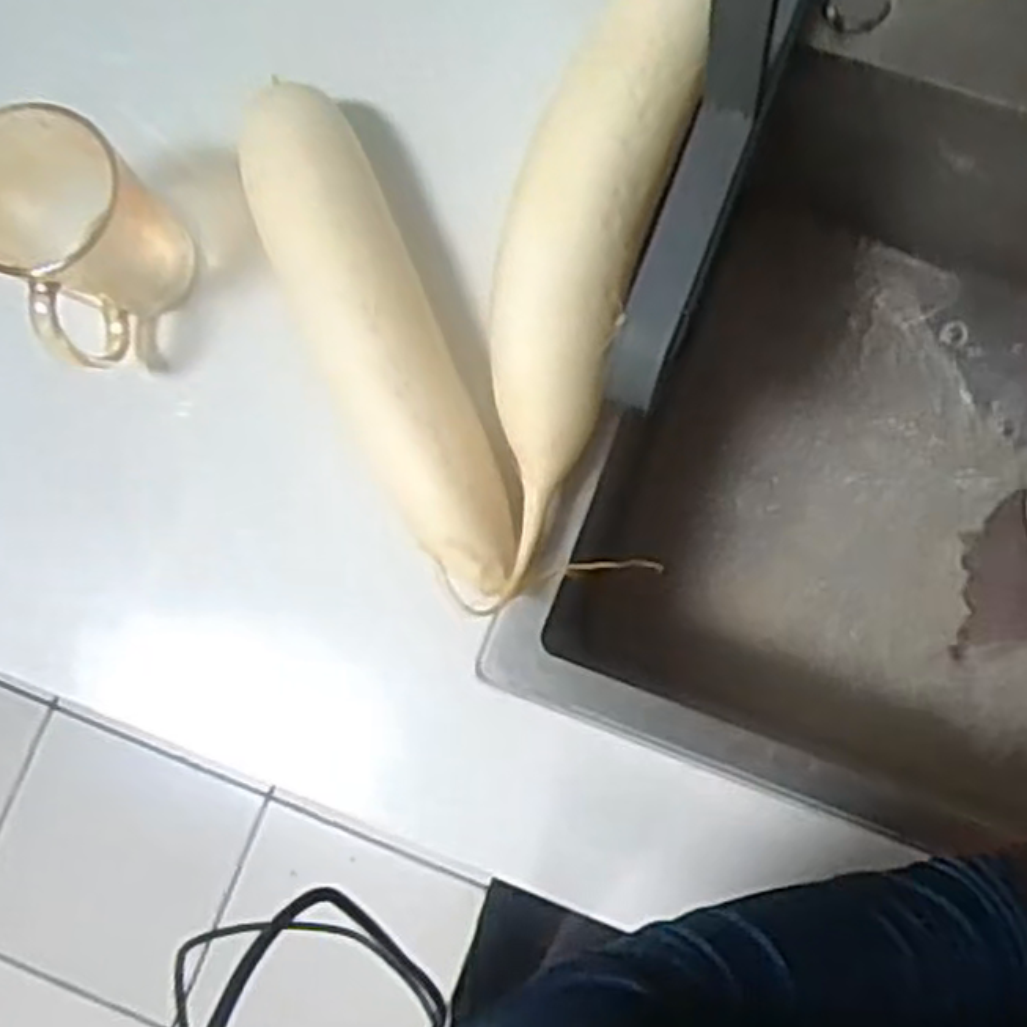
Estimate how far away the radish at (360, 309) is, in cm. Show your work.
Endpoints: (267, 86), (489, 601)
Actual size ~ 26.4 cm
Apparent size = sqrt((489 - 267)**2 + (601 - 86)**2) = 561 px
Focal length ~ 1070 px
Depth = focal length * actual size / apparent size = 1070 * 26.4 / 561 = 50.4 cm
